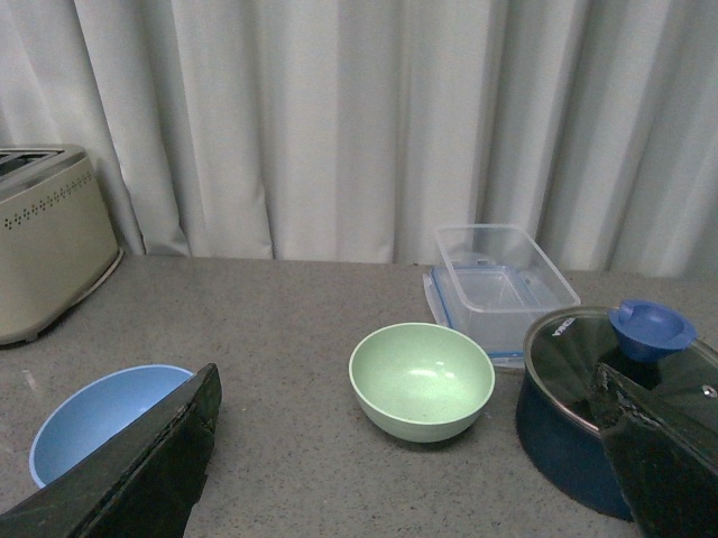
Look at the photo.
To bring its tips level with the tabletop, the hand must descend 27.0 centimeters.
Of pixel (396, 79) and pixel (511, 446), pixel (396, 79) is higher.
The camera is 33.9 centimeters above the tabletop.
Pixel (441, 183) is 13.5 centimeters above the tabletop.
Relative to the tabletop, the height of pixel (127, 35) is 33.1 centimeters.
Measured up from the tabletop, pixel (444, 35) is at 32.4 centimeters.
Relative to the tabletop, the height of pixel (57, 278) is 5.7 centimeters.
